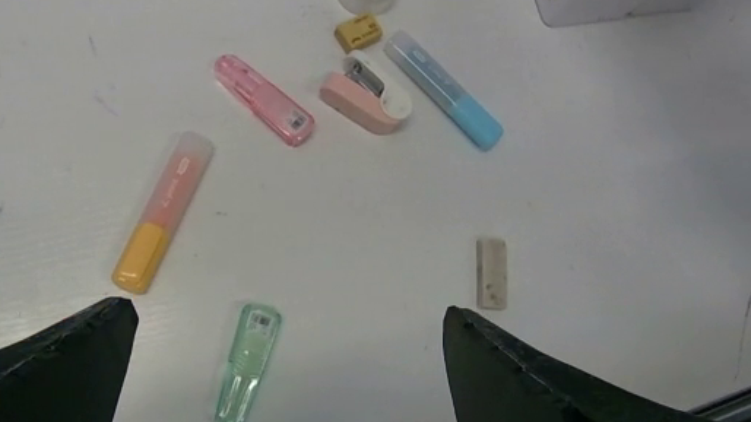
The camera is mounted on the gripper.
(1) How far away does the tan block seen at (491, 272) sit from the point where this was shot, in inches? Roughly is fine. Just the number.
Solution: 17
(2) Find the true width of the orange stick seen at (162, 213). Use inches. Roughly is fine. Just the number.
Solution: 1
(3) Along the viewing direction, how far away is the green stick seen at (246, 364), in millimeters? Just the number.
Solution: 378
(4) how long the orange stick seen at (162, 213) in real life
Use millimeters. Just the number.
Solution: 118
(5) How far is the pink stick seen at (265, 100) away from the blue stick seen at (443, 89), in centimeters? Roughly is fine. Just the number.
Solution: 14
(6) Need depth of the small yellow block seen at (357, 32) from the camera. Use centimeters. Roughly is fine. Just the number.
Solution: 45
